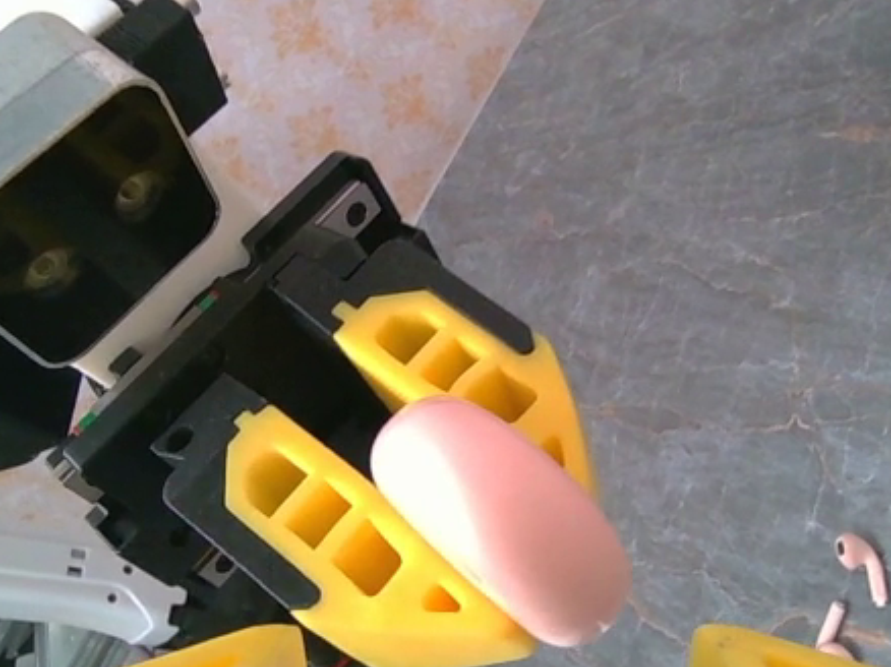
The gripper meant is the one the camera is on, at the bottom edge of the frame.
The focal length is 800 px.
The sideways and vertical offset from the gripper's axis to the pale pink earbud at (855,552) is 157 millimeters right and 154 millimeters down.
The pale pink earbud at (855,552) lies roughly 302 millimeters from the fingertips.
